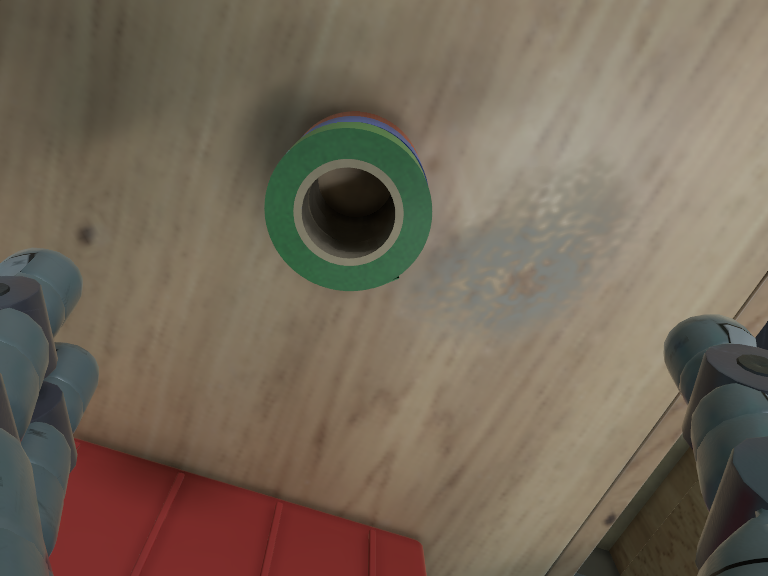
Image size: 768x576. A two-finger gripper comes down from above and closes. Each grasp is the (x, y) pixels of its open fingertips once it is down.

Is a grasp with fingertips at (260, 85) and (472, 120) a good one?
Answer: No

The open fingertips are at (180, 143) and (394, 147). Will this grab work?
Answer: No

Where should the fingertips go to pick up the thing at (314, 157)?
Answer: [[251, 175], [449, 212]]

